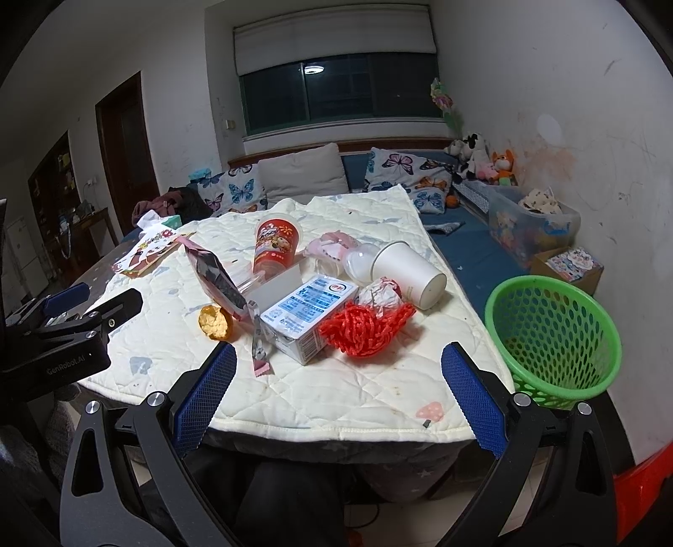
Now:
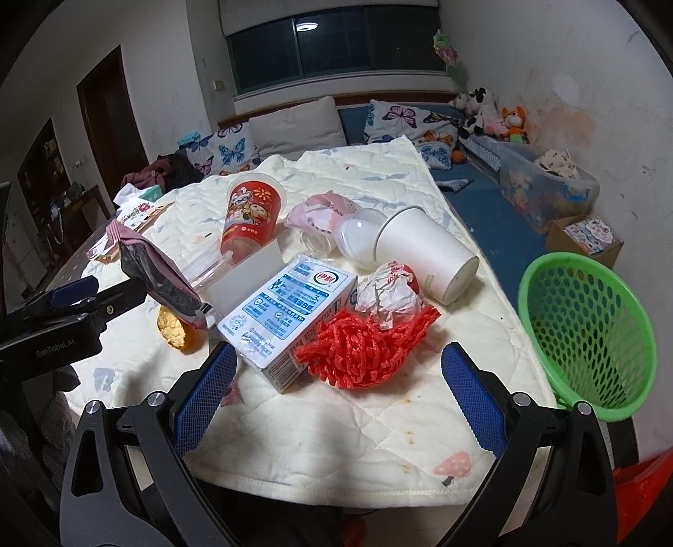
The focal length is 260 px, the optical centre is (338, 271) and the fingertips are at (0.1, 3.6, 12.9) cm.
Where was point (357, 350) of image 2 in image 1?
[360, 324]
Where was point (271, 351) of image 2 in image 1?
[301, 329]
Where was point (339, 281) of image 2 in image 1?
[346, 289]
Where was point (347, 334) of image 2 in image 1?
[353, 315]
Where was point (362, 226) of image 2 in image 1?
[362, 256]
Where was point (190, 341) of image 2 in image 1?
[230, 333]
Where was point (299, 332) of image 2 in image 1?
[320, 318]
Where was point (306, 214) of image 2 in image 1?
[322, 247]
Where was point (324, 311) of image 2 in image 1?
[337, 306]
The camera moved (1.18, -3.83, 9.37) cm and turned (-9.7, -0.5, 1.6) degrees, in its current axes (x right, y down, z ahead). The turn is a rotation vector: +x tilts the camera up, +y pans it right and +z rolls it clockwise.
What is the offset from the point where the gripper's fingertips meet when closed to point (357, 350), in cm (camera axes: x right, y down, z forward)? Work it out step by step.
In image 1: (360, 324)
Lens distortion: small
Corrected for the turn = (360, 324) rotated by (9.7, 0.5, -1.6) degrees = (363, 279)
Shift in y = 279 - 350 = -71 px
Pixels from centre = 279 - 271 = 8 px
Depth = (focal length · move down - pixels from centre · move ahead) / shift = (260 · (-3.83) - 8 · 9.37) / (-71) = (-995.8 - 74.96) / (-71) = -1070.76 / (-71) = 15.1 cm
Right of the camera = (x - centre x) · depth / focal length = (357 - 338) · 15.1 / 260 = 1.1 cm
Down from the camera = (y - centre y) · depth / focal length = (350 - 271) · 15.1 / 260 = 4.6 cm
Offset = (right, down, depth) - fingertips = (1.1, 4.6, 15.1) - (0.1, 3.6, 12.9) = (1.0, 1.0, 2.2) cm
Is that point where the fingertips would close? no
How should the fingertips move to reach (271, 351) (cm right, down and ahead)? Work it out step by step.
In image 1: (301, 329)
Lens distortion: small
Corrected for the turn = (301, 329) rotated by (9.7, 0.5, -1.6) degrees = (305, 285)
Shift in y = 285 - 351 = -66 px
Pixels from centre = 285 - 271 = 14 px
Depth = (focal length · move down - pixels from centre · move ahead) / shift = (260 · (-3.83) - 14 · 9.37) / (-66) = (-995.8 - 131.18) / (-66) = -1126.98 / (-66) = 17.1 cm
Right of the camera ≈ -4.7 cm
Down from the camera ≈ 5.5 cm
Offset = (right, down, depth) - fingertips = (-4.7, 5.5, 17.1) - (0.1, 3.6, 12.9) = (-4.8, 1.9, 4.2) cm
Is that point where the fingertips would close? no
